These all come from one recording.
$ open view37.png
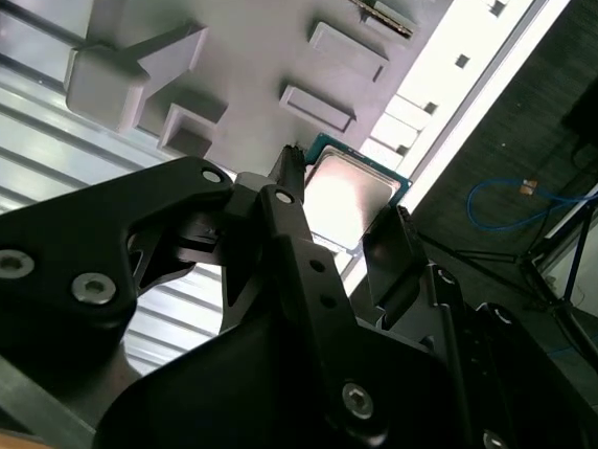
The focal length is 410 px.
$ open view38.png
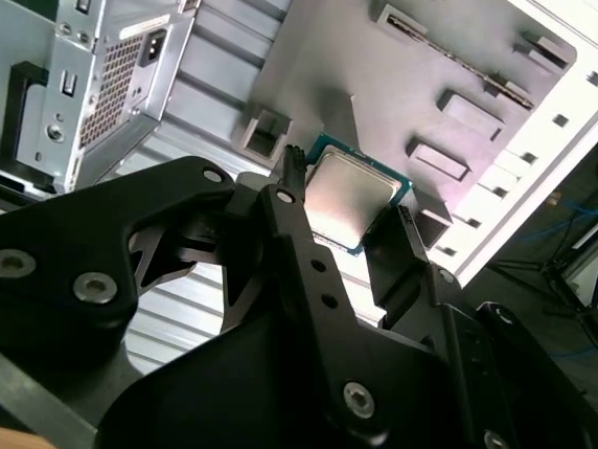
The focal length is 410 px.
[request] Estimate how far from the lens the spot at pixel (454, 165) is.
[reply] Seen from the camera, the spot at pixel (454, 165) lies at a depth of 0.363 m.
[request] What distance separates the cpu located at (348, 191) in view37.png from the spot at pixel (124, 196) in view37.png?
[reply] The straight-line distance between the cpu located at (348, 191) in view37.png and the spot at pixel (124, 196) in view37.png is 0.078 m.
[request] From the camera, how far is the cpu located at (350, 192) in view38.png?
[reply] The cpu located at (350, 192) in view38.png lies at roughly 0.143 m from the camera.
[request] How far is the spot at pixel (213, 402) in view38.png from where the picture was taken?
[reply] The estimated depth of the spot at pixel (213, 402) in view38.png from the camera is 0.061 m.
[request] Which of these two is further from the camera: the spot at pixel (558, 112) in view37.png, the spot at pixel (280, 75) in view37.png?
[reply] Comparing the spot at pixel (280, 75) in view37.png and the spot at pixel (558, 112) in view37.png, the more distant object is the spot at pixel (558, 112) in view37.png.
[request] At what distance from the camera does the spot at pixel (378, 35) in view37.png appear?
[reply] The camera is separated from the spot at pixel (378, 35) in view37.png by 0.288 m.
